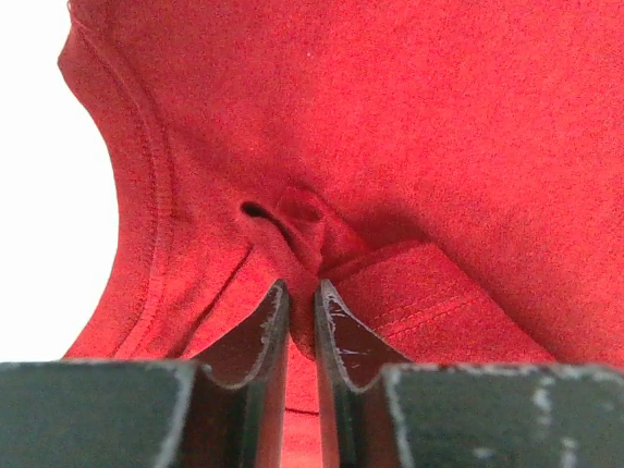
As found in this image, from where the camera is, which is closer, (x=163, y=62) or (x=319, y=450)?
(x=163, y=62)

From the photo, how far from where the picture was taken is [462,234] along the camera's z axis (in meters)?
0.162

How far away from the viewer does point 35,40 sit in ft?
0.481

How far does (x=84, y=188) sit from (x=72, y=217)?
0.014m

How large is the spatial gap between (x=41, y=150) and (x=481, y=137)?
166mm

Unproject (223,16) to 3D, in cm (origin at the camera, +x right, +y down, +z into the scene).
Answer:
(-2.9, -7.2, 13.7)

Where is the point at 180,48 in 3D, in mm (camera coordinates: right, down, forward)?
(-45, -63, 141)

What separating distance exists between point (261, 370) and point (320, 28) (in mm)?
112

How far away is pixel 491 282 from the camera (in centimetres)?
16.9

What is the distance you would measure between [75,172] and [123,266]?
4.1 centimetres

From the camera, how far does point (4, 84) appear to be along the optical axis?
0.500 feet

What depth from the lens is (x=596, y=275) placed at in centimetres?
16.6

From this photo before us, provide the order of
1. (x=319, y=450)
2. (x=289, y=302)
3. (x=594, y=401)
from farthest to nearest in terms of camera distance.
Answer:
(x=319, y=450)
(x=289, y=302)
(x=594, y=401)

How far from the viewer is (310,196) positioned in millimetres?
158

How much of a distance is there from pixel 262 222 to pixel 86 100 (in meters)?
0.078

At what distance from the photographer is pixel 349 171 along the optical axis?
0.154 m

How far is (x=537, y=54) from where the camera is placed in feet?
0.457

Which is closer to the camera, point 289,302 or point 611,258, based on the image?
point 289,302

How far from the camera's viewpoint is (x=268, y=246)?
0.508ft

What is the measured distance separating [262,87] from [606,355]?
180 millimetres

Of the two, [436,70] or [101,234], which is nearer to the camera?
[436,70]

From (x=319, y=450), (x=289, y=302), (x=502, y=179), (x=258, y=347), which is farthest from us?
(x=319, y=450)

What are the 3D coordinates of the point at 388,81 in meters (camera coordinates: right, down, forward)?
(0.026, -0.052, 0.143)
